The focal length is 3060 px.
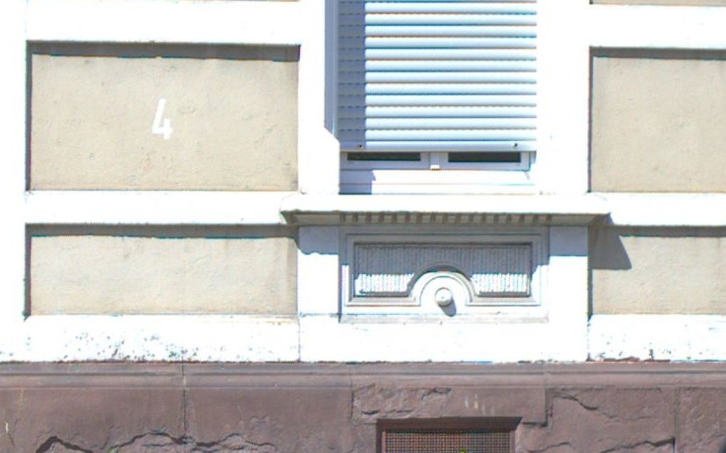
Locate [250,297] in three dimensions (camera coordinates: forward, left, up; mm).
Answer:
(15551, 570, -360)

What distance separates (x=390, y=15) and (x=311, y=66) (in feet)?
1.82

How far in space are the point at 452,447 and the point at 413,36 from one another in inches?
83.5

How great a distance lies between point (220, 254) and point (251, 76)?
0.91m

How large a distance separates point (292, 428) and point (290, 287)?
2.37ft

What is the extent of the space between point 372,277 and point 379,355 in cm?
40

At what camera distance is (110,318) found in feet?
50.5

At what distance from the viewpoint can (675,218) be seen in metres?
15.9

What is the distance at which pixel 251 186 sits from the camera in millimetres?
15536

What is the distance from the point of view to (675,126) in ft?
52.1

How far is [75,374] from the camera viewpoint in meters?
15.3

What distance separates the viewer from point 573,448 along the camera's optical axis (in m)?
15.7

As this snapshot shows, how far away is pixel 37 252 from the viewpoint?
1531 cm

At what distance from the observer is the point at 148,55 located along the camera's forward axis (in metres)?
15.5

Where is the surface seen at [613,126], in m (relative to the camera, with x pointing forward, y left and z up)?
(15.83, -1.29, 0.51)

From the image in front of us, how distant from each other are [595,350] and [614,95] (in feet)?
4.29

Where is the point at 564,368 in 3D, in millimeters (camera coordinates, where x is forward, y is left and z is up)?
(15746, -1033, -724)

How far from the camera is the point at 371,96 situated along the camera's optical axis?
52.0 ft
